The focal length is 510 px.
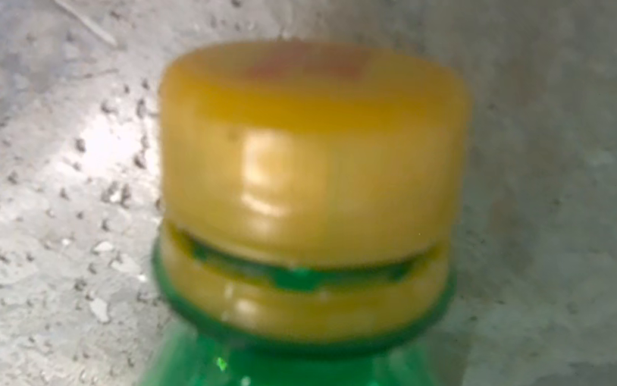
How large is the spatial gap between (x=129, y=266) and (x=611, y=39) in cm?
8.7

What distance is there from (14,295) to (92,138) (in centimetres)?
4.0

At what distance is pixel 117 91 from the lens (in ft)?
0.274

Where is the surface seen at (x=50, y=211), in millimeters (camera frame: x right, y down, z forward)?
(-49, 3, 94)

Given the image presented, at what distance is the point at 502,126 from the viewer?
8.0 cm

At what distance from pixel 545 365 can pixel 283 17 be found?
0.074m

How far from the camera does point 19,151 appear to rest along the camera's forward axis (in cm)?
9.0

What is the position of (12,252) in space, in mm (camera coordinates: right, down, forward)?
(-59, 11, 99)

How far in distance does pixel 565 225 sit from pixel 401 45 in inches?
1.51

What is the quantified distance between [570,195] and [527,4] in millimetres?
29

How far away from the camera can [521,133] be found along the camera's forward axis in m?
0.080

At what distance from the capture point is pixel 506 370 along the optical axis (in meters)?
0.098

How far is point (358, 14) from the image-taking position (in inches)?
2.98

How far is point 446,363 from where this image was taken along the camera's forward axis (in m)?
0.098

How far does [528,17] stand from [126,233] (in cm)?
7.4

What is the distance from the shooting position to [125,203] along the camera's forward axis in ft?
0.302

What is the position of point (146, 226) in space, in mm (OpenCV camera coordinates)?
(-30, 6, 93)

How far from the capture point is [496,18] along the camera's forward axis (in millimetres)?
74
